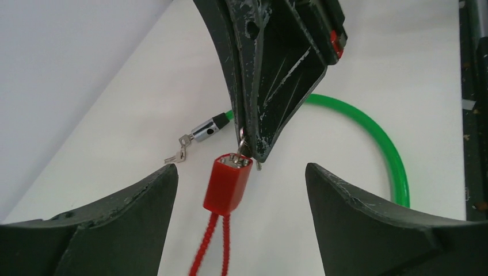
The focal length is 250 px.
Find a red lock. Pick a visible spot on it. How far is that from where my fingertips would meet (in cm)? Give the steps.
Where the fingertips would meet: pixel (241, 168), depth ~ 14.9 cm
Red lock: pixel (232, 165), depth ~ 14.4 cm
Forward = object depth - fingertip depth = 14.4 - 14.9 = -0.5 cm
Right of the fingertips ~ -0.5 cm
Down from the fingertips ~ -0.2 cm
Straight-line distance = sqrt(forward**2 + right**2 + down**2) = sqrt((-0.5)**2 + (-0.5)**2 + (-0.2)**2) = 0.7 cm
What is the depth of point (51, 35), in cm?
52.9
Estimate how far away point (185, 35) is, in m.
0.61
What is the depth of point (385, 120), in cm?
28.3
